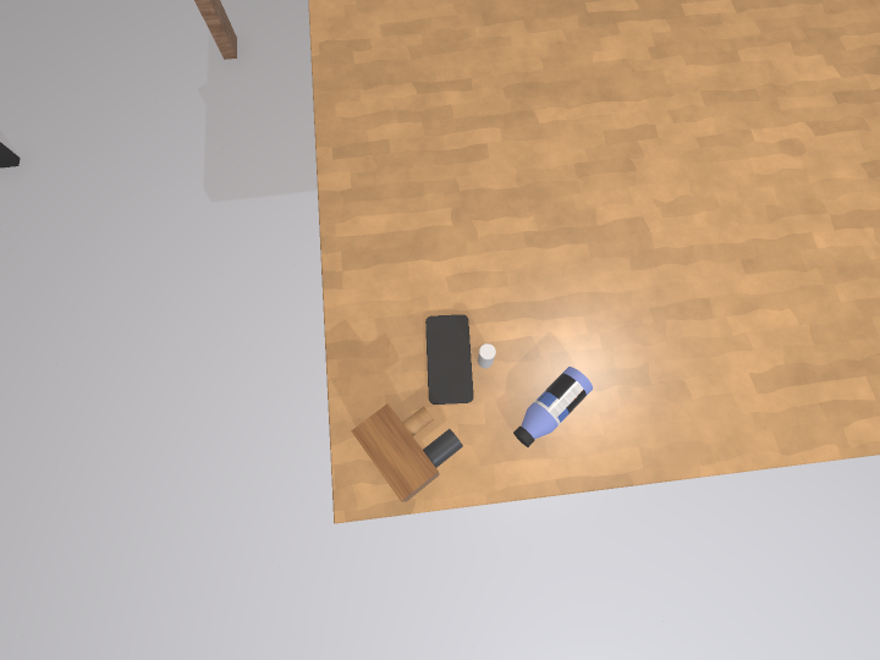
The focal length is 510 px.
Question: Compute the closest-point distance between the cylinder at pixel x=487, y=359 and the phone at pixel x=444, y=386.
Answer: 0.010 m

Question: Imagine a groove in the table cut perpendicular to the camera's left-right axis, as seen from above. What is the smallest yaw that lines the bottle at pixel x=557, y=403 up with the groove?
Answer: 48 degrees

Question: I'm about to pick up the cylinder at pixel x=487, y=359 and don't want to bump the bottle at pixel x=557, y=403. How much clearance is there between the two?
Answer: 0.086 m

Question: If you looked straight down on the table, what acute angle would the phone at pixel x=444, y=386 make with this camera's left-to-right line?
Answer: 87 degrees

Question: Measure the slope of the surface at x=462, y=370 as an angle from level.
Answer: 0 degrees

